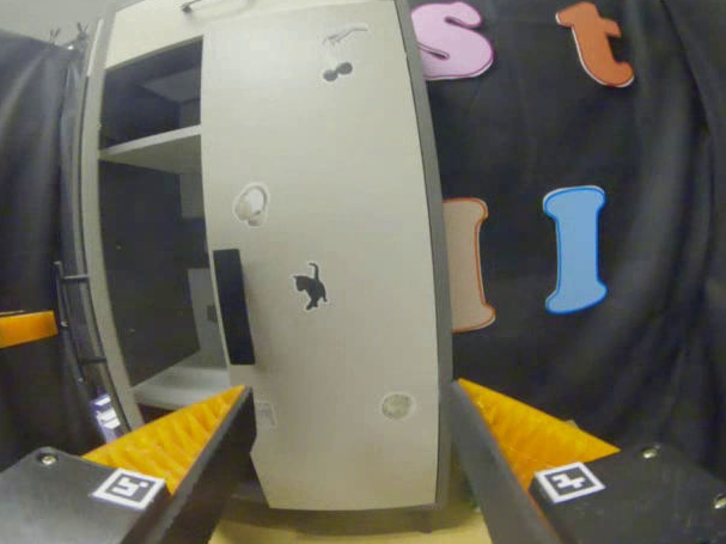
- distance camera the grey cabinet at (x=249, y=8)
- 0.395m.
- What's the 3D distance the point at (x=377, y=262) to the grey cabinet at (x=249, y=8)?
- 0.435m.
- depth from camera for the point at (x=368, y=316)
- 0.407m.
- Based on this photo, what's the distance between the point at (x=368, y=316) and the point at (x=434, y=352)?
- 0.085m.
